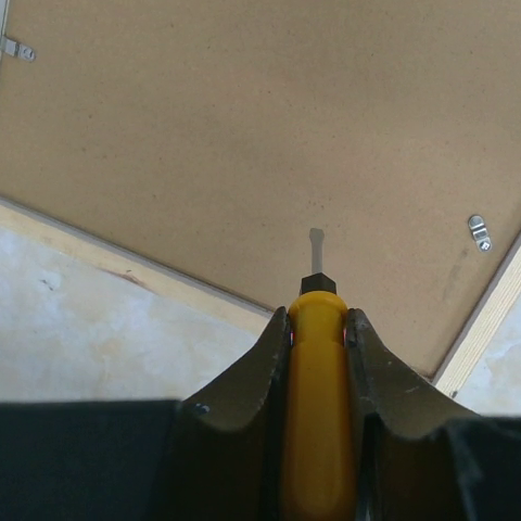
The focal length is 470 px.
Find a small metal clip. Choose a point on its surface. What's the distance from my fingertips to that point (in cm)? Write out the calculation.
Where the fingertips would meet: at (322, 321), depth ≈ 14.9 cm
Small metal clip: at (475, 223), depth ≈ 26.5 cm
Forward = object depth - fingertip depth = 26.5 - 14.9 = 11.6 cm
Right of the fingertips ≈ 8.7 cm
Down from the fingertips ≈ -4.0 cm
Distance = √(forward² + right² + down²) = √(11.6² + 8.7² + (-4.0)²) = 15.0 cm
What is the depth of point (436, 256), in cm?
27.4
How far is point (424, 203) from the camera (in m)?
0.264
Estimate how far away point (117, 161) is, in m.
0.276
